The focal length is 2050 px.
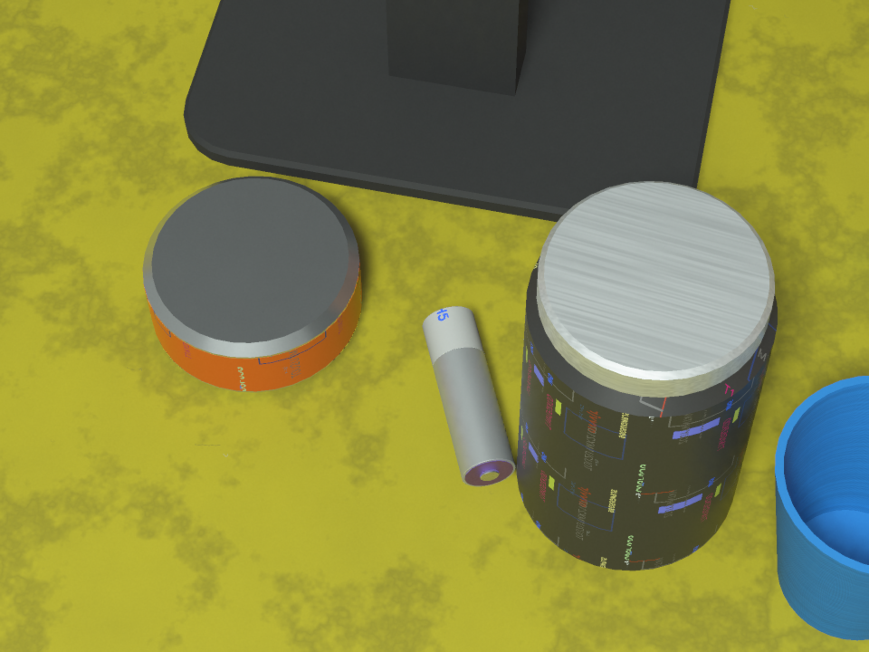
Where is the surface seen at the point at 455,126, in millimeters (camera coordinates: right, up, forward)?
(9, 84, 865)

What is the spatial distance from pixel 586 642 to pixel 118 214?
0.268m

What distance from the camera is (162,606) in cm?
76.2

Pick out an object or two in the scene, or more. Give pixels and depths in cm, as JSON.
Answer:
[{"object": "can", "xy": [253, 283], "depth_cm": 79.4}]

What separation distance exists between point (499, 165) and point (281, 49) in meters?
0.112

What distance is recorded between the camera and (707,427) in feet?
2.216

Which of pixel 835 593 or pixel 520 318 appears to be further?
pixel 520 318

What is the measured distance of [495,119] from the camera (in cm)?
86.6

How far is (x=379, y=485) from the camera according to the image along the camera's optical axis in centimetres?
78.8

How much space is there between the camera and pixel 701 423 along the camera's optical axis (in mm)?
670

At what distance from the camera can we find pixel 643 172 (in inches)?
33.52

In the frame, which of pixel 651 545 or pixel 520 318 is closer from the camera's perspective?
pixel 651 545

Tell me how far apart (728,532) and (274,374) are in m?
0.184

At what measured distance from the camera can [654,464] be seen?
2.260 ft

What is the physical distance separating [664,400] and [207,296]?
0.694 feet

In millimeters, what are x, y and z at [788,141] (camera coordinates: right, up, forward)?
(151, 78, 872)

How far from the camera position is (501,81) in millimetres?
866
